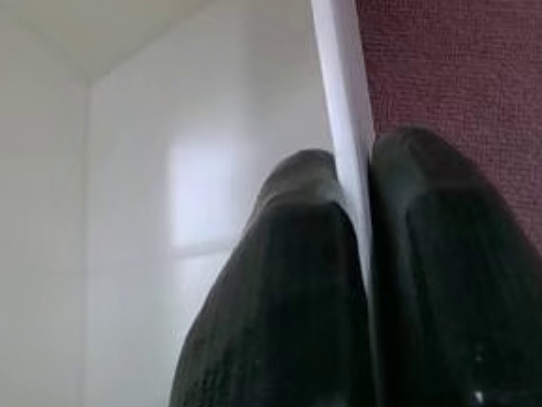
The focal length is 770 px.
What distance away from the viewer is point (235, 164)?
6.00 inches

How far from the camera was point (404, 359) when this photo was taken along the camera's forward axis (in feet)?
0.219

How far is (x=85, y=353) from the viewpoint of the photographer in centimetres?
15.2

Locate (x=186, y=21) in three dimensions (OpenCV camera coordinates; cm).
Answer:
(-1.9, -4.1, 16.9)

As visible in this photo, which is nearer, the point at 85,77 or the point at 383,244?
the point at 383,244

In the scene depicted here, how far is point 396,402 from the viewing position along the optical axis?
0.225ft

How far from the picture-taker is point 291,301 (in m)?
0.064

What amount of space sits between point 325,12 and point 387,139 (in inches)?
0.80

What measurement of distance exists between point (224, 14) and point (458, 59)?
52 millimetres

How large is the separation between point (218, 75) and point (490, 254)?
0.349ft

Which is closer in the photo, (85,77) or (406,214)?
(406,214)

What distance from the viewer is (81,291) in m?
0.156

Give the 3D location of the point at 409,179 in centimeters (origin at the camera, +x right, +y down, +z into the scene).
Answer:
(1.3, -0.2, 7.4)

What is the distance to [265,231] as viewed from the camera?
0.232 feet

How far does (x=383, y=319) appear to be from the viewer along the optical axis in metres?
0.073

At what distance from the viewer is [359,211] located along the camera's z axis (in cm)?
7.7

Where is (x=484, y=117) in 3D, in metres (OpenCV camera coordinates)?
(0.041, -0.017, 0.144)

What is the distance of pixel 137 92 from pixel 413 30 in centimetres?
6.2

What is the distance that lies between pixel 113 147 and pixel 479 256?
0.382ft

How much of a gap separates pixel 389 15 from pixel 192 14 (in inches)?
1.73
